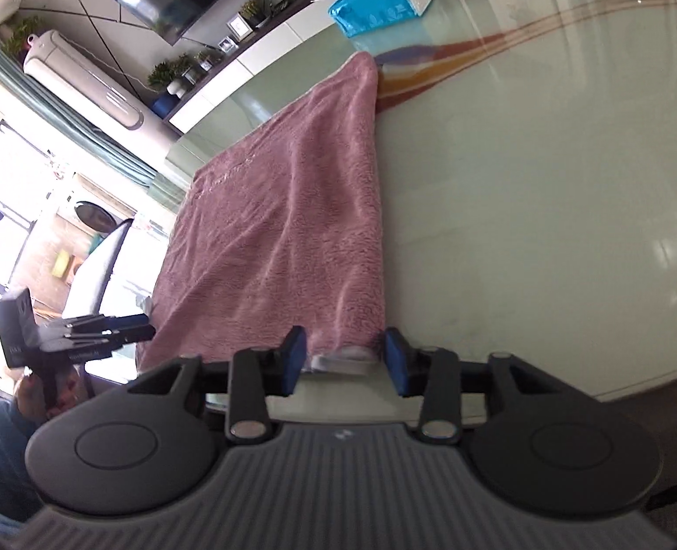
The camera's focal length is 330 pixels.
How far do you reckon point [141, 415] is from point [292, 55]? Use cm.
68.4
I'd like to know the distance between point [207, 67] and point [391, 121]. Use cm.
220.8
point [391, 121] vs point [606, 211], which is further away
point [391, 121]
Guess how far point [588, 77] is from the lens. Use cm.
15.8
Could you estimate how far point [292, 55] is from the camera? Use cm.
54.6
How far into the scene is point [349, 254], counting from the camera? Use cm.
20.1
